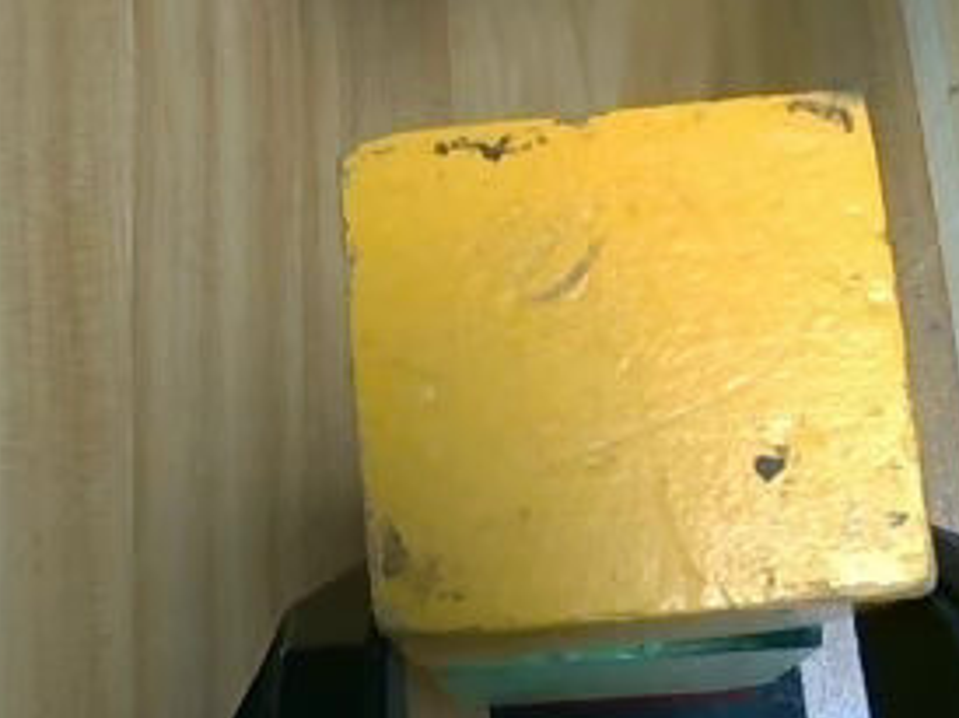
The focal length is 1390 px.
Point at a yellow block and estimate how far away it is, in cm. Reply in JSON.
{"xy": [638, 418], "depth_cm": 10.6}
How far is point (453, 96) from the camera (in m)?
0.244
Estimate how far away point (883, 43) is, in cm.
24.1
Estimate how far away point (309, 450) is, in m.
0.231
